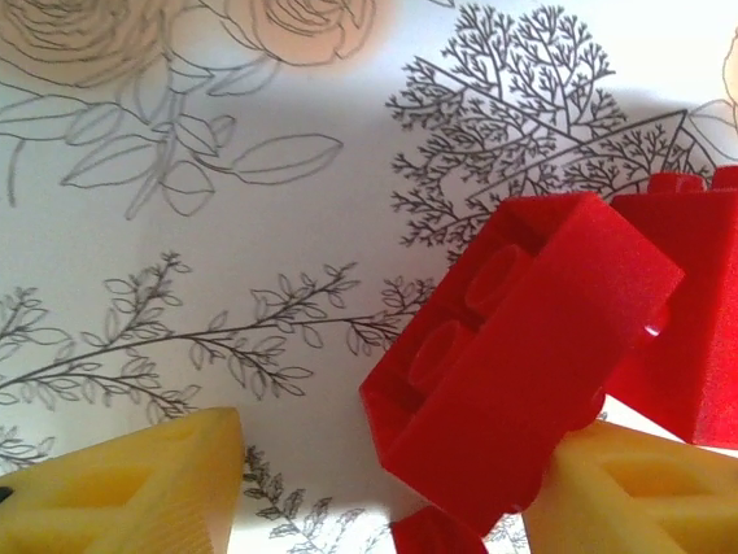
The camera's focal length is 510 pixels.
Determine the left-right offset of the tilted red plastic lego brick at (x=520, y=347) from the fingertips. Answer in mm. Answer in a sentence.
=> For the fingers to line up with the tilted red plastic lego brick at (x=520, y=347), the hand should shift 19mm to the right.
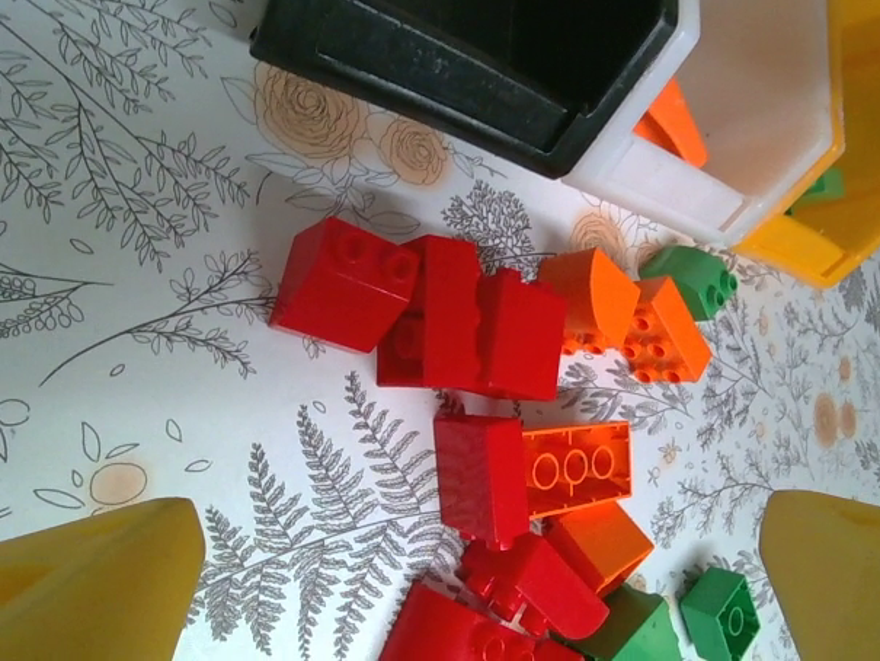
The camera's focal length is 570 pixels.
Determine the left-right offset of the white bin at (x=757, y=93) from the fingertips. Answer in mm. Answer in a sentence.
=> For the fingers to line up with the white bin at (x=757, y=93), the hand should shift 141mm to the right.
